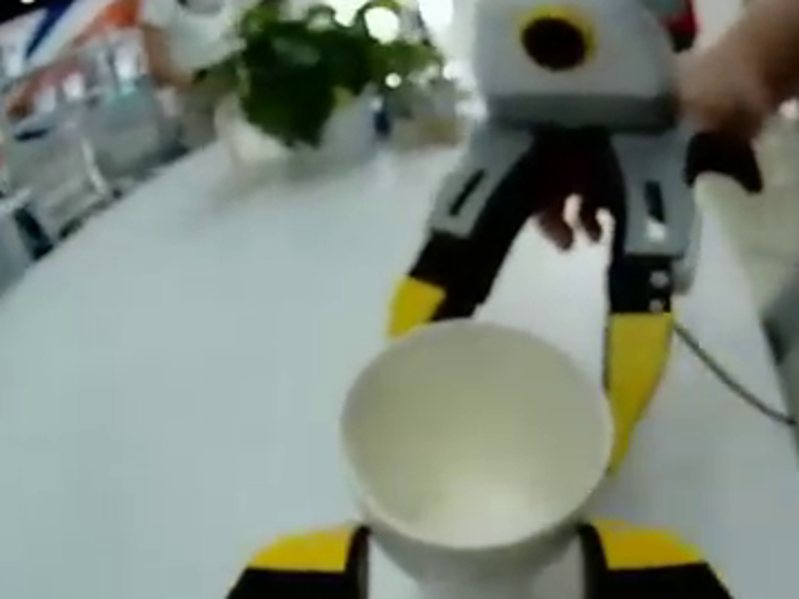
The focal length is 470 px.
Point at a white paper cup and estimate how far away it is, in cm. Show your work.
Location: (476, 433)
Opposite edges: (355, 472), (612, 421)
Span in the image = √((612 − 355)² + (472 − 421)²) = 262 px
Physical span ≈ 7.2 cm
Distance = focal length × physical span / span in the image = 470 × 7.2 / 262 = 12.9 cm
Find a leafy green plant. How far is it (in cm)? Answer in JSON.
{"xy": [305, 63], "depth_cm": 57.6}
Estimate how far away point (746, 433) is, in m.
0.257
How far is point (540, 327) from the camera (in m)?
0.362
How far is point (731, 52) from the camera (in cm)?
18.9
